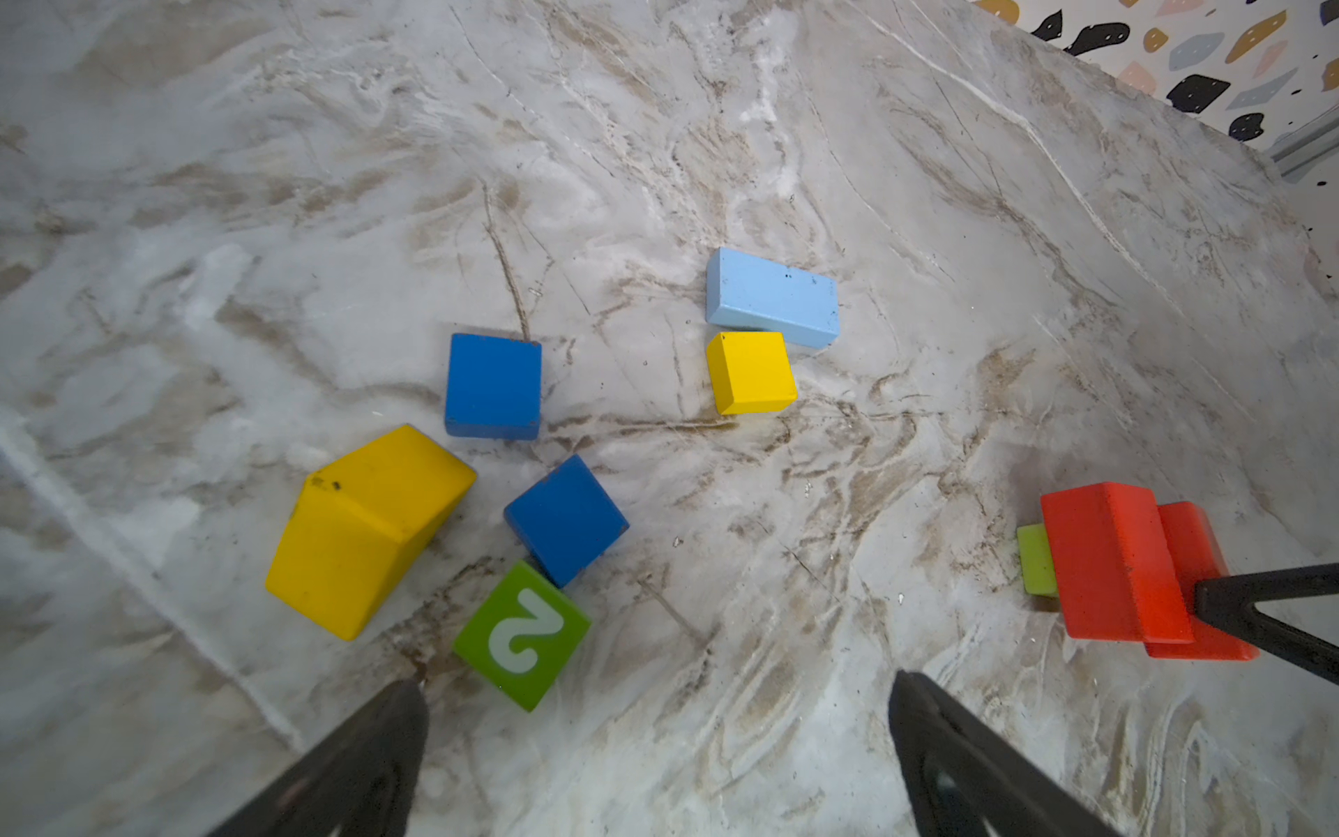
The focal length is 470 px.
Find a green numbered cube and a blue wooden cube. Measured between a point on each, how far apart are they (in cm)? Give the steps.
Green numbered cube: pixel (518, 640), depth: about 14.0 cm
Blue wooden cube: pixel (565, 518), depth: about 15.5 cm
Difference in the image plane: about 3.3 cm
Depth difference = 15.5 - 14.0 = 1.5 cm
Distance = sqrt(difference in the image plane^2 + depth difference^2) = sqrt(3.3^2 + 1.5^2) = 3.6 cm
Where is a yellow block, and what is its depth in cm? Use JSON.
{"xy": [379, 501], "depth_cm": 12.8}
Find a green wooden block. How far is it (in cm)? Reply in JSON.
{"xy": [1034, 547], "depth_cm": 22.7}
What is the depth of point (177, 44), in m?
0.171
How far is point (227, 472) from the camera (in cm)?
14.1
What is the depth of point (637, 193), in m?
0.220
